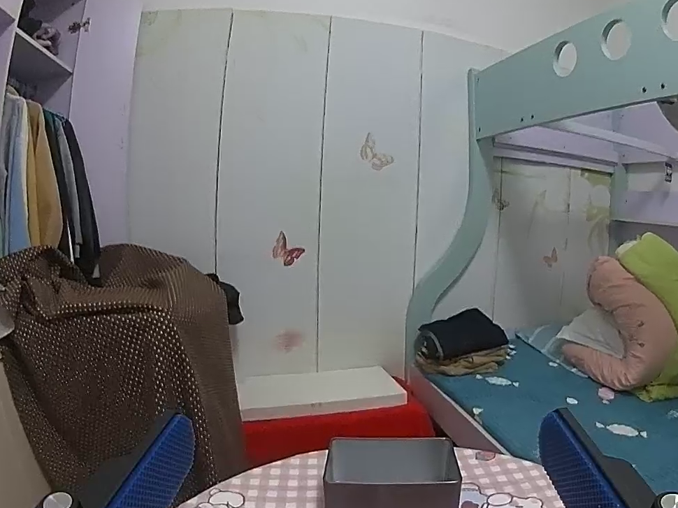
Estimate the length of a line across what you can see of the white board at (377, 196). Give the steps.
Actual size: about 39.3 cm
Edges: (322, 195), (417, 197)
Size in pixels = sqrt((417 - 322)^2 + (197 - 195)^2) = 95 px
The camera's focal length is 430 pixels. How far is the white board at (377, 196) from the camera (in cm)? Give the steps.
Depth = focal length * actual size / size in pixels = 430 * 39.3 / 95 = 177.9 cm
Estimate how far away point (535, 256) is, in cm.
196.1
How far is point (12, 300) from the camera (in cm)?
73.7
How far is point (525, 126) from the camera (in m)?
1.393
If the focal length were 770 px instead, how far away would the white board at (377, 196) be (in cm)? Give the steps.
Depth = focal length * actual size / size in pixels = 770 * 39.3 / 95 = 318.5 cm
